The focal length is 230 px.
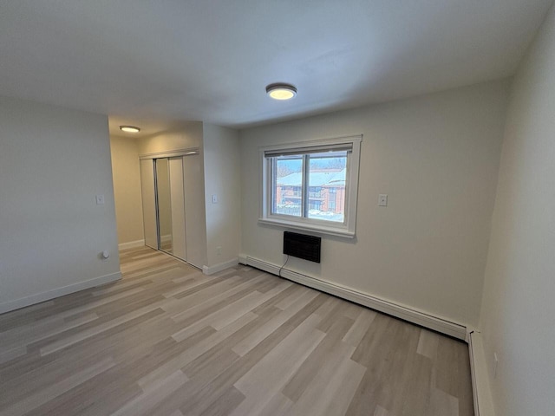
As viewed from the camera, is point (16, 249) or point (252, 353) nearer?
point (252, 353)

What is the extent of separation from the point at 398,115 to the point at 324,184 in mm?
1099

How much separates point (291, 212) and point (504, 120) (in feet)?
7.73

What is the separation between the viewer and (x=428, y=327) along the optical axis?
2256 millimetres

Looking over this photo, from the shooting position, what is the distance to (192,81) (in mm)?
1926

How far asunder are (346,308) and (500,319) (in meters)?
1.42

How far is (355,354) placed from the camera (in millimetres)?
1934

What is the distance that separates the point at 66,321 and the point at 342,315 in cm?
279

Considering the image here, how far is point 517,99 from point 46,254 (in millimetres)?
4596

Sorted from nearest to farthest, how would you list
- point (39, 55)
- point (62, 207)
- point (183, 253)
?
1. point (39, 55)
2. point (62, 207)
3. point (183, 253)

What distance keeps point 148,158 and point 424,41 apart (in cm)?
441

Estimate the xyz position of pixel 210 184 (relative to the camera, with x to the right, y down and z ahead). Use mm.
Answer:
(-981, -348, 3410)

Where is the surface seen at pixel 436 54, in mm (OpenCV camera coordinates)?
(1015, -982, 1490)

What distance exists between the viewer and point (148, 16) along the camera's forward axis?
118 cm

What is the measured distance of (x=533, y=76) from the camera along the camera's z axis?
1298mm

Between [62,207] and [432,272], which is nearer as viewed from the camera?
[432,272]

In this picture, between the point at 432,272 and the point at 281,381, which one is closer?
the point at 281,381

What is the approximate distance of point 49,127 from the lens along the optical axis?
2617 millimetres

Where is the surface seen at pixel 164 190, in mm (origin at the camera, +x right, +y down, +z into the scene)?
(-2102, -330, 4340)

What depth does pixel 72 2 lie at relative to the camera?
1.08 meters

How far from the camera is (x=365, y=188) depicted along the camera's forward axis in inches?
101

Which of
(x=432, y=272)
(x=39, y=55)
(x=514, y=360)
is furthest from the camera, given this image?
(x=432, y=272)

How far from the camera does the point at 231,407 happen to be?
57.9 inches
